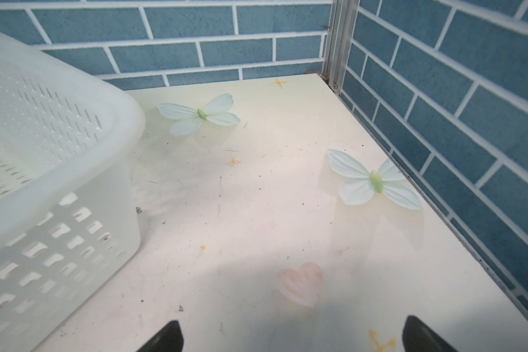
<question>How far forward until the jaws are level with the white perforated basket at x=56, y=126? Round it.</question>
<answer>11 centimeters</answer>
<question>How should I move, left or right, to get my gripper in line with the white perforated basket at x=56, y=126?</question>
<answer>left</answer>
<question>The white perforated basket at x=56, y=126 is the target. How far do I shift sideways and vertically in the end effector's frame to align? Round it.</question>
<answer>left by 18 centimeters, then up by 6 centimeters</answer>
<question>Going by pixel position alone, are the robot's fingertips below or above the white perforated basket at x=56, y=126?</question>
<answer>below</answer>
